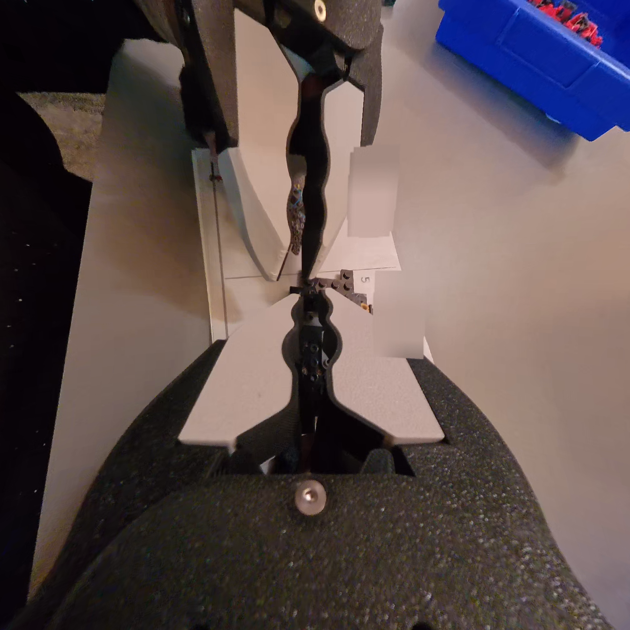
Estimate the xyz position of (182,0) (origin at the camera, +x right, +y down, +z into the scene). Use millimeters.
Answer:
(-41, -98, 83)

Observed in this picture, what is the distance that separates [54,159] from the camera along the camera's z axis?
0.566 feet

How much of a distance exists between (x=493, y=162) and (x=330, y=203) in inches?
8.19

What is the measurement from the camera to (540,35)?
21.5 cm

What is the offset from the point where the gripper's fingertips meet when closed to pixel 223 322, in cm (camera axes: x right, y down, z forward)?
(-5.1, 1.4, 0.7)

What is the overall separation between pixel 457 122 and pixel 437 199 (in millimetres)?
96

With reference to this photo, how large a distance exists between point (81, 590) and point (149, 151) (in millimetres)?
206

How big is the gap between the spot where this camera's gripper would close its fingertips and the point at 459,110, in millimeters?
250

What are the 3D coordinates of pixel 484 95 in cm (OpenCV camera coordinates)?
(16.8, -21.8, 26.2)

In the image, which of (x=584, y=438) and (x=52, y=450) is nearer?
(x=52, y=450)

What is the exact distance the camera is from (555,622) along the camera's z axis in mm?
37

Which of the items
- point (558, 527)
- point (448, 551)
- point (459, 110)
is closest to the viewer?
point (448, 551)

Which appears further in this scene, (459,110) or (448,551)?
(459,110)

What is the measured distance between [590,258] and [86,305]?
1.241 ft

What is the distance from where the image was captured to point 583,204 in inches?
9.92

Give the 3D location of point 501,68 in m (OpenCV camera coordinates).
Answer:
(0.176, -0.232, 0.249)

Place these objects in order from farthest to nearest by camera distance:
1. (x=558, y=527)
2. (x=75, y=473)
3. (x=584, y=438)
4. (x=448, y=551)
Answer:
(x=584, y=438)
(x=558, y=527)
(x=75, y=473)
(x=448, y=551)

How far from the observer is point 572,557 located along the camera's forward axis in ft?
0.522

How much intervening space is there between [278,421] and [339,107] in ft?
0.443

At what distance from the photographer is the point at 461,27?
0.241 m

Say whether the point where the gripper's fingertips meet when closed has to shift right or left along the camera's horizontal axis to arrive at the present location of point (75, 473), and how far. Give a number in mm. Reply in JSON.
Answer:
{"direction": "left", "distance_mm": 107}

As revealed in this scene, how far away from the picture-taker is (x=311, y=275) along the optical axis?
141mm

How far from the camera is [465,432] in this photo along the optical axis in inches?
2.55

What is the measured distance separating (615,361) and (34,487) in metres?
0.382

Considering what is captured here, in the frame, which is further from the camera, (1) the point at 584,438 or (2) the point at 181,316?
(1) the point at 584,438

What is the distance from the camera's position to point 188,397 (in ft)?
0.242

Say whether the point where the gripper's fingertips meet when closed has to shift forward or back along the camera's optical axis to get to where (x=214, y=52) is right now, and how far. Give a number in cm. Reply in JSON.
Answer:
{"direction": "back", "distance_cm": 5.9}
